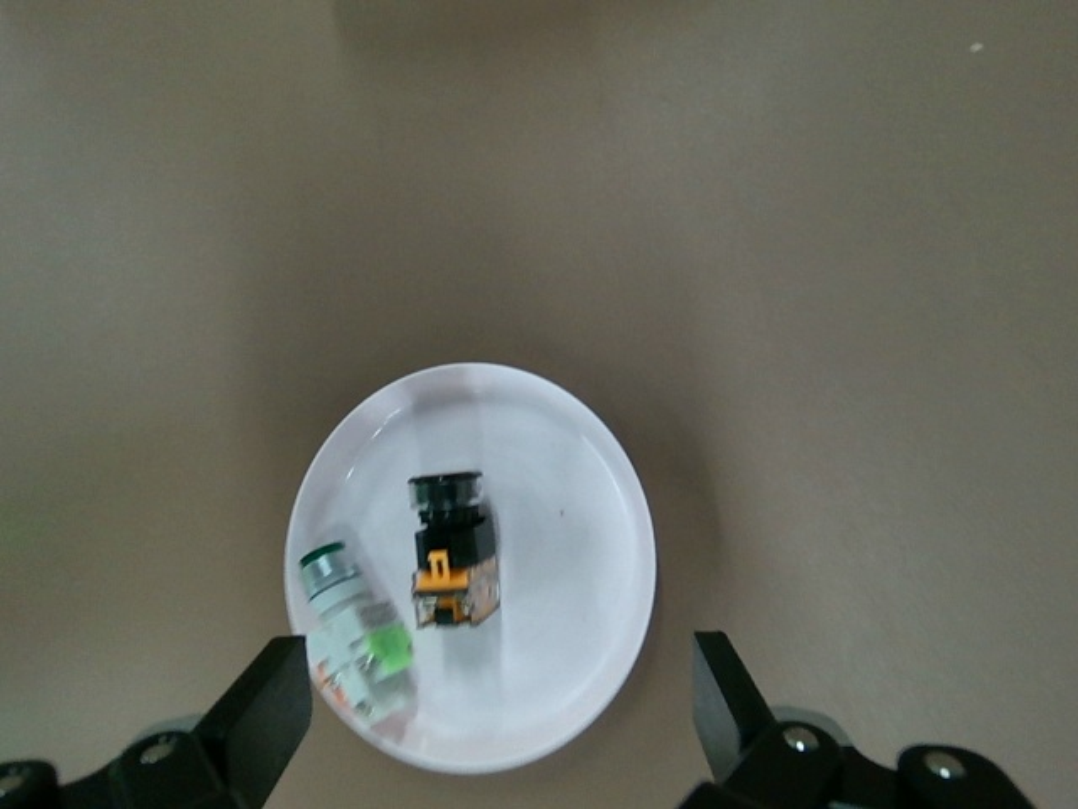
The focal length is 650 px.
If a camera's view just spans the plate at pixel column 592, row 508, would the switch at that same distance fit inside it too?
Yes.
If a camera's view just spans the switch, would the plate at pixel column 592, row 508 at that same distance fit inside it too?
No.
